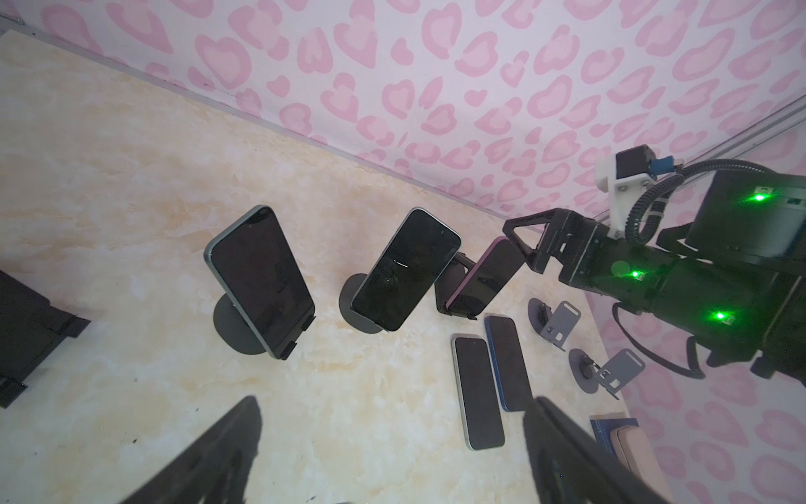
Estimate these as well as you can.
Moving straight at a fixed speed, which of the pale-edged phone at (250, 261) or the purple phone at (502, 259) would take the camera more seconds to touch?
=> the purple phone
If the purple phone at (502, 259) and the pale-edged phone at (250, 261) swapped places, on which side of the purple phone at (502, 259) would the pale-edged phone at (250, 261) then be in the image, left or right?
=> right
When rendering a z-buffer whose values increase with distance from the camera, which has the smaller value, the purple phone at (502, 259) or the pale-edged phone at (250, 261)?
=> the pale-edged phone
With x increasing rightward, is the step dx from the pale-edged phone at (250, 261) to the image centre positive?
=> yes
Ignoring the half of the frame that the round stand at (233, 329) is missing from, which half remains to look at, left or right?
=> left
